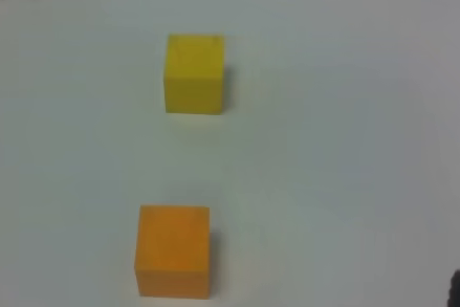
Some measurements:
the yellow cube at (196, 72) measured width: 3.9 cm
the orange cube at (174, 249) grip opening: 4.1 cm
